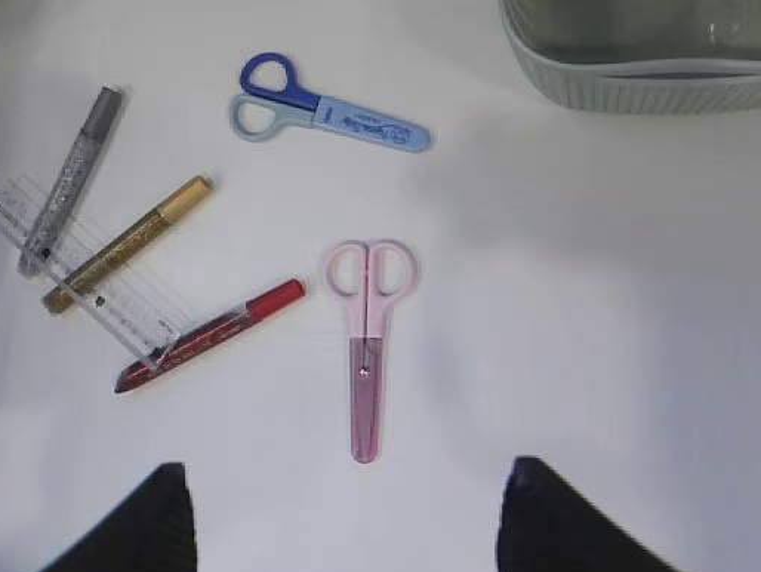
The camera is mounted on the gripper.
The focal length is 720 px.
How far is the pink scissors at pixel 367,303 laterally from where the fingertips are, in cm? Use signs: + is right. 1.9
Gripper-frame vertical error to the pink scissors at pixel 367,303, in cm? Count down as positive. 8.3
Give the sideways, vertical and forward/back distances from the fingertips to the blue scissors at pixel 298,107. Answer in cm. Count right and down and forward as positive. (-1.9, -1.4, 34.3)
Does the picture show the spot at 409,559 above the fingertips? no
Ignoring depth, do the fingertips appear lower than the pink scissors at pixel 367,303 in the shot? yes
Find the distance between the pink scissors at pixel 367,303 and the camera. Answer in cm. 40.9
